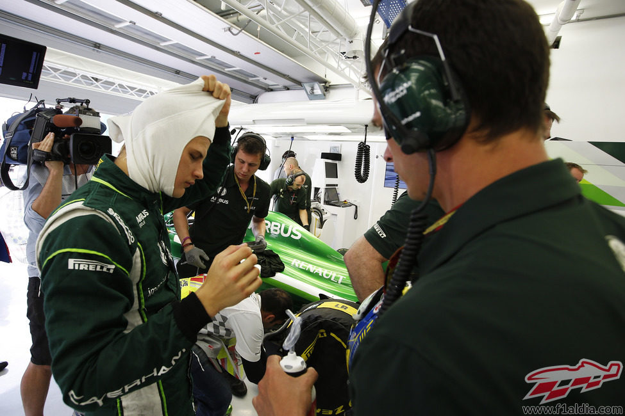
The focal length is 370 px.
Query: Let's figure out how wide the black headset at (256,137) is.
Result: Approximately 20.0 cm.
Query: Do you know how wide the coiled cable at (410,245) is?
Result: Approximately 2.3 cm.
Query: Next: the earpiece cushion at (424,105) or the black headset at (256,137), which is closer to the camera?
Result: The earpiece cushion.
Query: Depth estimate for the coiled cable at (410,245), please.
Result: Approximately 52.2 cm.
